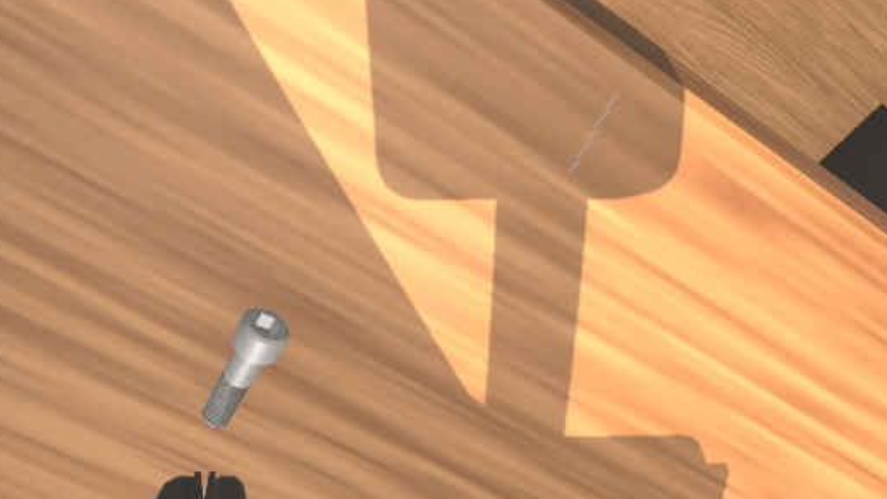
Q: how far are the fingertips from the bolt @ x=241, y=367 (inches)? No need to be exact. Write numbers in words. Three inches.
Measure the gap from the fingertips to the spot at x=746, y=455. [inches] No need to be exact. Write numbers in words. Six inches.
